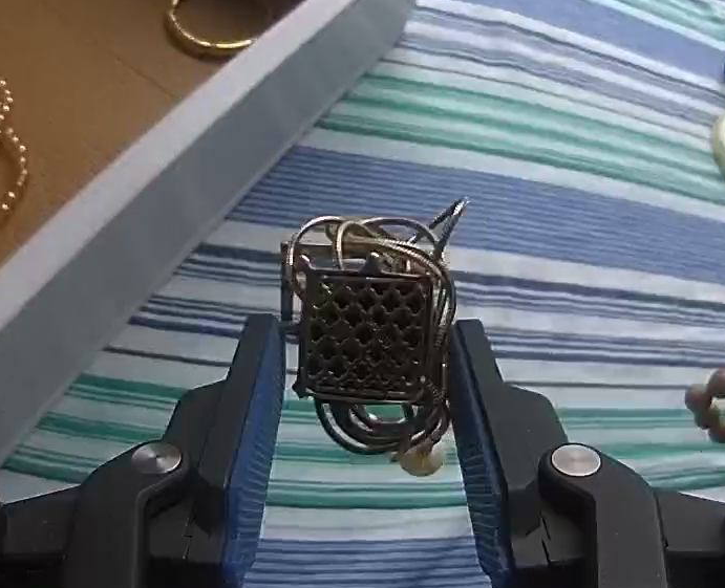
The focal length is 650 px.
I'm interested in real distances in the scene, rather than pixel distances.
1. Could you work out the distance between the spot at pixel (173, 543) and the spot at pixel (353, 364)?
Approx. 5.6 centimeters
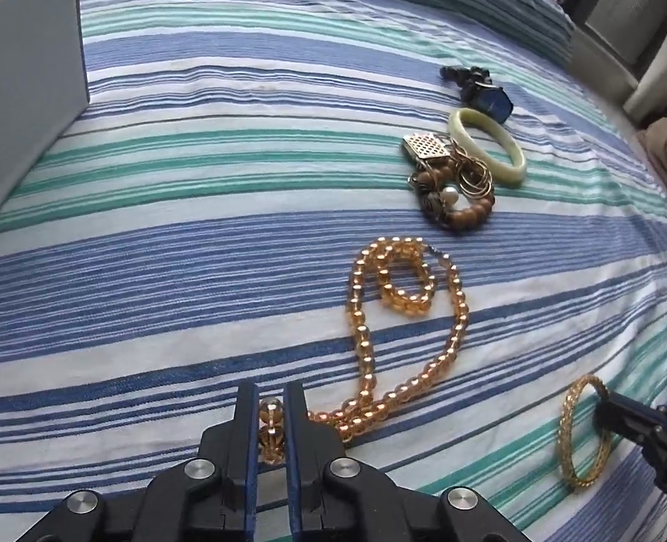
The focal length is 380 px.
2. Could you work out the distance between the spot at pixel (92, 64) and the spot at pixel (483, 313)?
Approx. 30.4 centimeters
